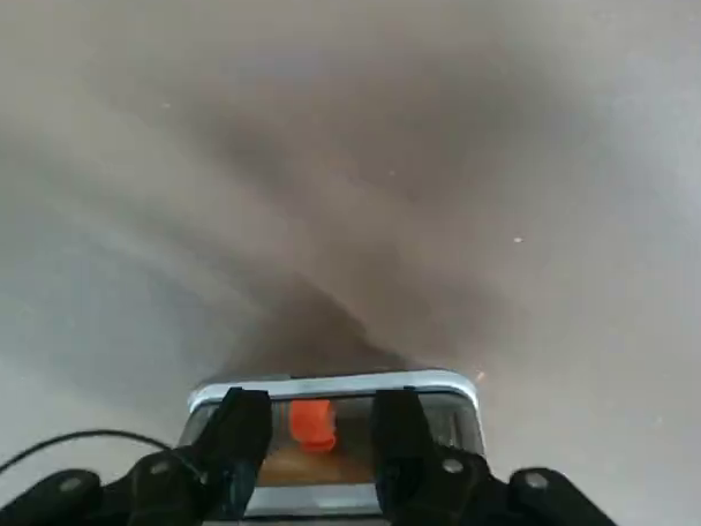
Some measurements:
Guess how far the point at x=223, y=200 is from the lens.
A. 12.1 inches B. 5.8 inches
B
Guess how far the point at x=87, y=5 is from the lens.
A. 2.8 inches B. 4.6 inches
B
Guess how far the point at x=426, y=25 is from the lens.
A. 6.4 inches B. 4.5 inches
B
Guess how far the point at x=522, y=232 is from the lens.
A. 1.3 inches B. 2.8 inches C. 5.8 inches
C
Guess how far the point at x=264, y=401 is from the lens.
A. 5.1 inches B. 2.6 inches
A
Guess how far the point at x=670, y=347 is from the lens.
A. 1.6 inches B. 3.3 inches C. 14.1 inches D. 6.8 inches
D
